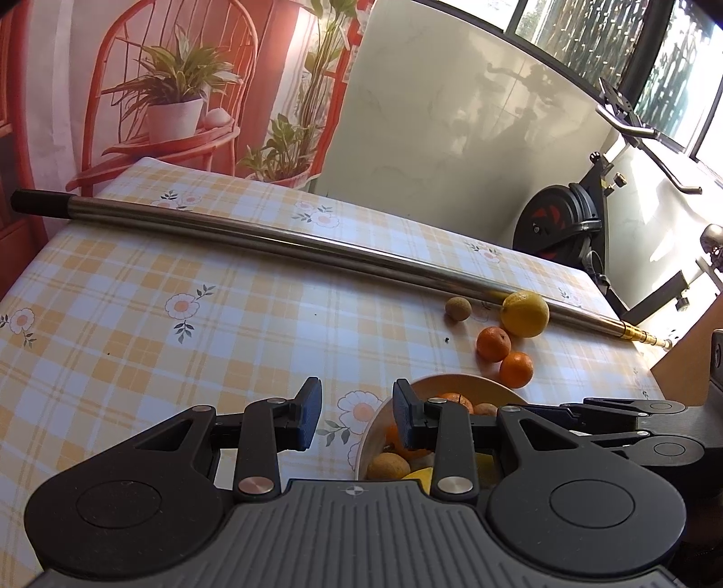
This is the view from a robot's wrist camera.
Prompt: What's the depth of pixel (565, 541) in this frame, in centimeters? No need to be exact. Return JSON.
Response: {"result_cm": 4}

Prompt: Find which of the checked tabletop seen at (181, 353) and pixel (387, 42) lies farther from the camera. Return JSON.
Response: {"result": "pixel (387, 42)"}

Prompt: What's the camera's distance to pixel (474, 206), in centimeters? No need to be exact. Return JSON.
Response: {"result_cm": 152}

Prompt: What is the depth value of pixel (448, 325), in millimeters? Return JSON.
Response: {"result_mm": 358}

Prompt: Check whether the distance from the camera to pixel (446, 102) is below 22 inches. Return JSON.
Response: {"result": false}

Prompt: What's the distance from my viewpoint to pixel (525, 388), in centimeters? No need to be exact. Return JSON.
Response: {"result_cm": 32}

